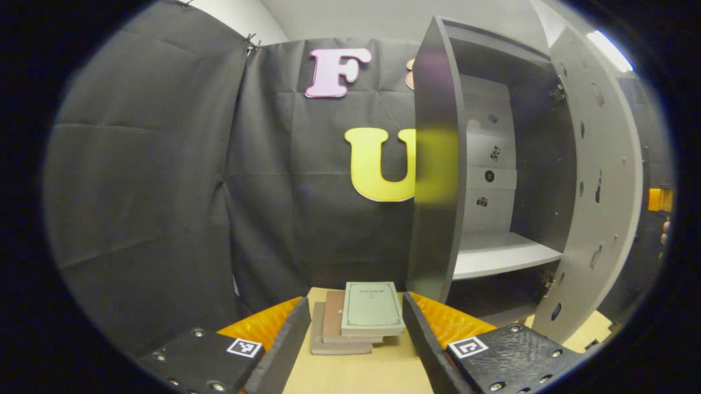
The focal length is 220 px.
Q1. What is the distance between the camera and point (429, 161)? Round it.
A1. Roughly 51 centimetres.

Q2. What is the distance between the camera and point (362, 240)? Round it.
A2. Roughly 84 centimetres.

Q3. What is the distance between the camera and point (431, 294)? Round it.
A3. Roughly 42 centimetres.

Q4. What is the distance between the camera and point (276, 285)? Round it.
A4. Roughly 87 centimetres.

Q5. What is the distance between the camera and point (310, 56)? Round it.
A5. Roughly 82 centimetres.

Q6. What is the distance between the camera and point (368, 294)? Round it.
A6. Roughly 65 centimetres.

